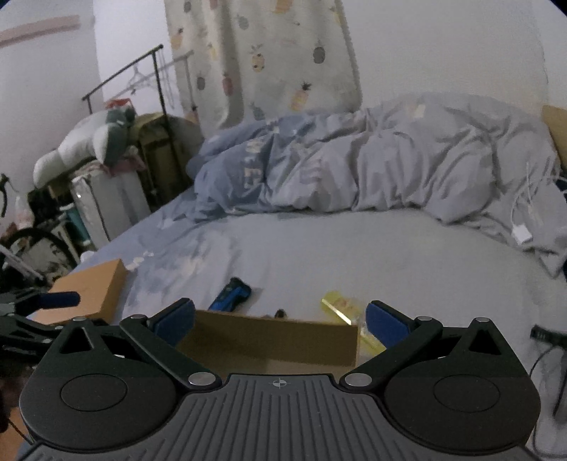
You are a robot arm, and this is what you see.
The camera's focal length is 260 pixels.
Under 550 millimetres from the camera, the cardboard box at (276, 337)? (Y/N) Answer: Y
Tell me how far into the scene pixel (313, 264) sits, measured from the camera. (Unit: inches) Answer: roughly 25 inches
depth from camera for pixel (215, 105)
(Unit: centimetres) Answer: roughly 143 centimetres
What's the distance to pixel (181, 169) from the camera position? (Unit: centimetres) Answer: roughly 161 centimetres
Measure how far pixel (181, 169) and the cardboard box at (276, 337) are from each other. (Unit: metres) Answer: roughly 1.51 metres
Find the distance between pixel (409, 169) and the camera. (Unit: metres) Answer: roughly 0.77 metres
